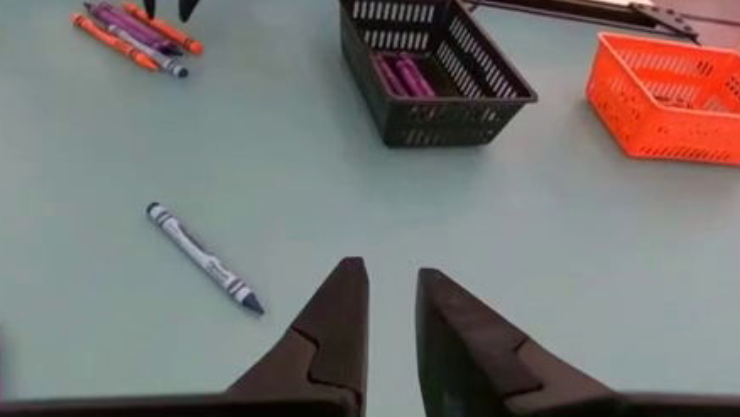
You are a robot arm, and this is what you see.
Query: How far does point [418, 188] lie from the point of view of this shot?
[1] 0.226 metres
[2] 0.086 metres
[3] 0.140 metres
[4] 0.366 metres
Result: 4
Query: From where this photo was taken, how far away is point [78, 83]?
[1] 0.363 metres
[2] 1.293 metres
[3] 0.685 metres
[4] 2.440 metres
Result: 1
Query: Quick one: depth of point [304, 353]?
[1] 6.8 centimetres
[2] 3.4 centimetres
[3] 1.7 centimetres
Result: 1
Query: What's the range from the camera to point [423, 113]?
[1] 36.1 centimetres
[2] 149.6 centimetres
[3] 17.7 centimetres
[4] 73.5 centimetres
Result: 1
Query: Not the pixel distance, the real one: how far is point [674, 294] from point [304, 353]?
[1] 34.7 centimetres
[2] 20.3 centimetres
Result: 1
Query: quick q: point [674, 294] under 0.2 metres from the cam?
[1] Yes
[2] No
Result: 2
